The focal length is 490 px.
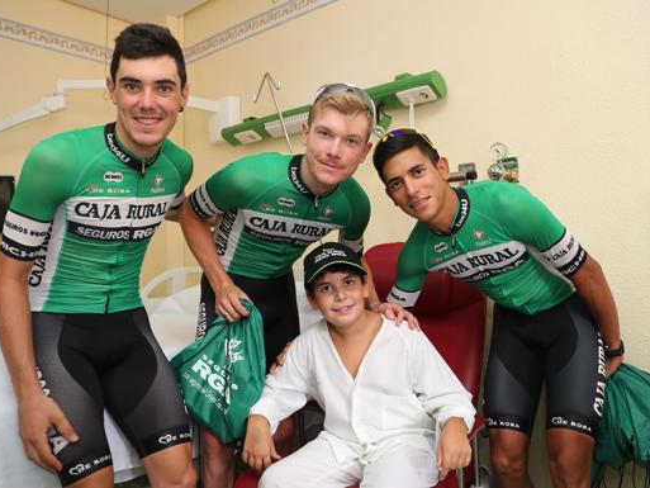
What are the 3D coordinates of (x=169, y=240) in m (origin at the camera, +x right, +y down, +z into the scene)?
(-1.20, -0.03, 3.78)

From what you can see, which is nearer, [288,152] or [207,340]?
[207,340]

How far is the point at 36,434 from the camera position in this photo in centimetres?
114

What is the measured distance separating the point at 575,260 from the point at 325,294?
745 mm

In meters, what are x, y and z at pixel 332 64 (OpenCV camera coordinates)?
(0.04, -0.97, 2.64)

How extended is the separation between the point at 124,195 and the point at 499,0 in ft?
5.50

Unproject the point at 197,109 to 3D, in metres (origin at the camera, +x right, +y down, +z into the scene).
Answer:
(-0.92, -0.96, 3.52)

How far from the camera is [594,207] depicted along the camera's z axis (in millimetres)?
1797

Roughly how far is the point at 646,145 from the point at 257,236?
1384 mm

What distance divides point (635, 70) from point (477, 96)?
0.58m

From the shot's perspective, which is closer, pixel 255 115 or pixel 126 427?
pixel 126 427

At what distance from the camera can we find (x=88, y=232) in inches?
52.4

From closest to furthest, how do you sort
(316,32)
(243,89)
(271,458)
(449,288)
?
(271,458) → (449,288) → (316,32) → (243,89)

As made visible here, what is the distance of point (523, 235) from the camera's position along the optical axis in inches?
56.7

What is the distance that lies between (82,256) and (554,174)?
1.67 meters

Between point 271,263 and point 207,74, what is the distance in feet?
7.52

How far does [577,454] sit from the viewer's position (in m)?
1.36

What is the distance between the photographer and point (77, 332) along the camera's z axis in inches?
52.4

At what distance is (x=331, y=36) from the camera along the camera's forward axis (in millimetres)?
2640

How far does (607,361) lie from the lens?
1.53 metres

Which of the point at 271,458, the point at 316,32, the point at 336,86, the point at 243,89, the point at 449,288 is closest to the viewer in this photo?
the point at 271,458

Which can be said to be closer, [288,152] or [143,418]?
[143,418]

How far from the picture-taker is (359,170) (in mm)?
2514
